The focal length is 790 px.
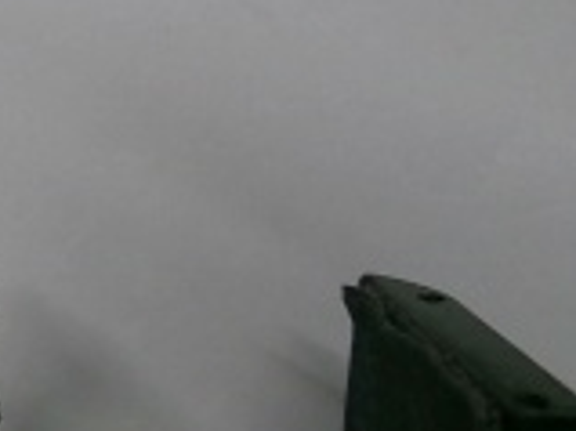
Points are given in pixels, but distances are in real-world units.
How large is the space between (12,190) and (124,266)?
0.076 feet

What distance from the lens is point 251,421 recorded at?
0.12 meters

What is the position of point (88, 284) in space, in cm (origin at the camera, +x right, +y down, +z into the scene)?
(-3.1, 1.1, 12.0)

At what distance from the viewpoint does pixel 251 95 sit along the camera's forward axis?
0.14 m

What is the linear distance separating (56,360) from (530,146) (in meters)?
0.09

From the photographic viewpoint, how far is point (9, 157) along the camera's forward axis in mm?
127

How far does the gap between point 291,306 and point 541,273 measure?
4.0 centimetres

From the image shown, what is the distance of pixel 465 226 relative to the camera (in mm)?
137

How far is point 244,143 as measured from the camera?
136 mm

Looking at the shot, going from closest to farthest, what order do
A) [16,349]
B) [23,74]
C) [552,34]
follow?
[16,349] → [23,74] → [552,34]

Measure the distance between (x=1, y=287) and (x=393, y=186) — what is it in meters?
0.07

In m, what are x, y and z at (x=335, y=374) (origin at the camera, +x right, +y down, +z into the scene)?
(0.007, 0.023, 0.119)

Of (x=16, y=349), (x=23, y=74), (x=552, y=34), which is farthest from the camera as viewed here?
(x=552, y=34)

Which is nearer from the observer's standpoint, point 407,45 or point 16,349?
point 16,349

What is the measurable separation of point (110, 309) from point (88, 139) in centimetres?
3.0

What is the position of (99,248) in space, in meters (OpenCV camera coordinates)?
(-0.030, 0.005, 0.122)

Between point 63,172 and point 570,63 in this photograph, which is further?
point 570,63

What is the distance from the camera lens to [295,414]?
118mm

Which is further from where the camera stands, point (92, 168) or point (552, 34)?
point (552, 34)

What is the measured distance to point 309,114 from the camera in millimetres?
140

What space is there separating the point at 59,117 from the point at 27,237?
2.2 centimetres

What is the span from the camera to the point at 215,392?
117 millimetres

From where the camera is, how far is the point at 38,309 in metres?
0.12
